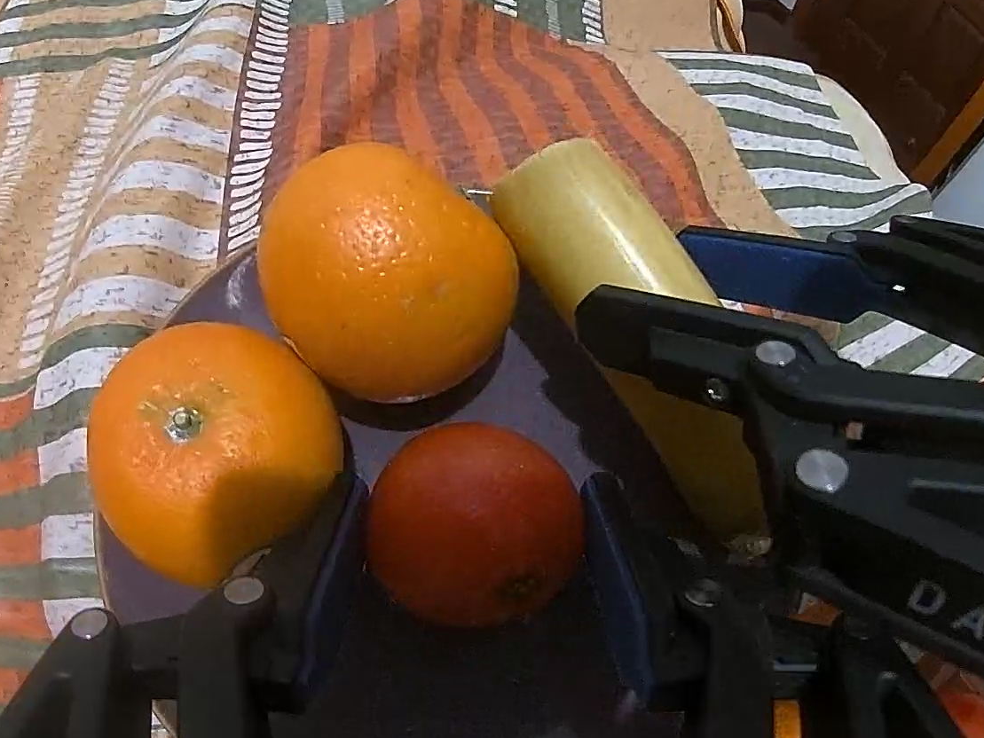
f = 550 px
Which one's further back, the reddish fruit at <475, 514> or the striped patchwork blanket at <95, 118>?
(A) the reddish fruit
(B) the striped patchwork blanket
B
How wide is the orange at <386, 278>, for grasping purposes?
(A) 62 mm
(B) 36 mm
A
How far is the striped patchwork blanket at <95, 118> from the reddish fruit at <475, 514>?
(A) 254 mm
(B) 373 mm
A
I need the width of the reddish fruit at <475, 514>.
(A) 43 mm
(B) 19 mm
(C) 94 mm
A
